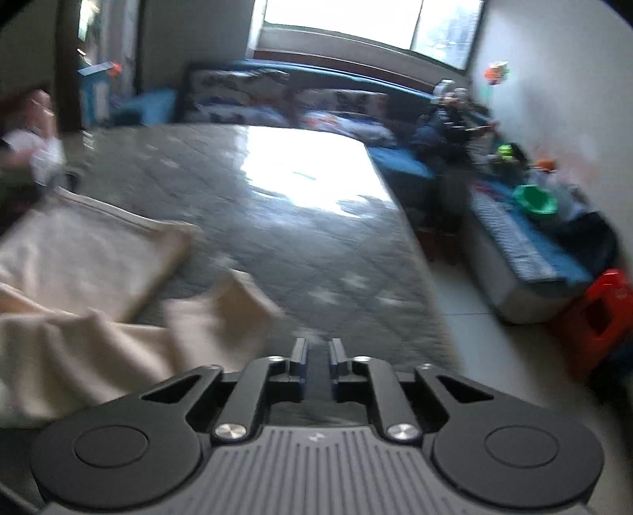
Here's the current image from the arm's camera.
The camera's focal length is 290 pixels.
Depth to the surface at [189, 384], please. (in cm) The depth is 7.5 centimetres.
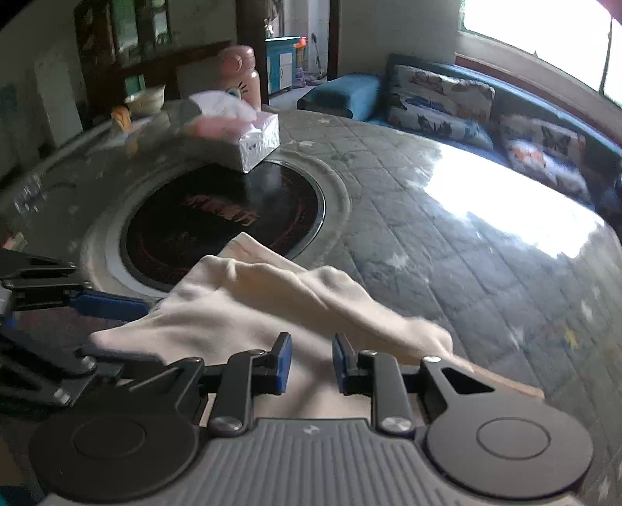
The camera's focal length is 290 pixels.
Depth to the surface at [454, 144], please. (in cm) The depth is 122.9 centimetres.
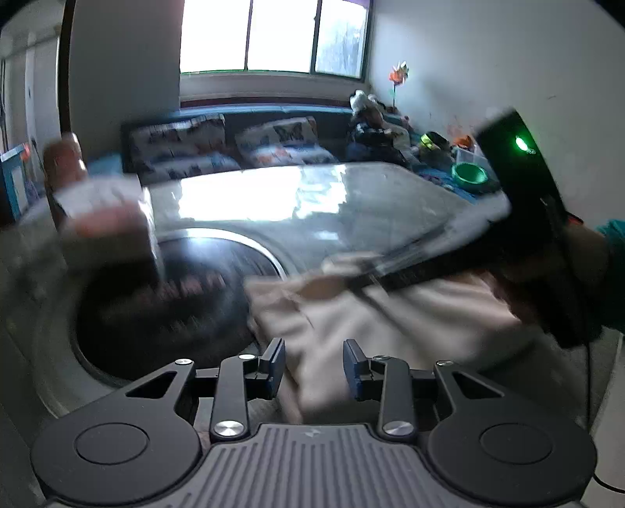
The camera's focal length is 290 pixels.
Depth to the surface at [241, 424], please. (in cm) The depth is 6.2 centimetres.
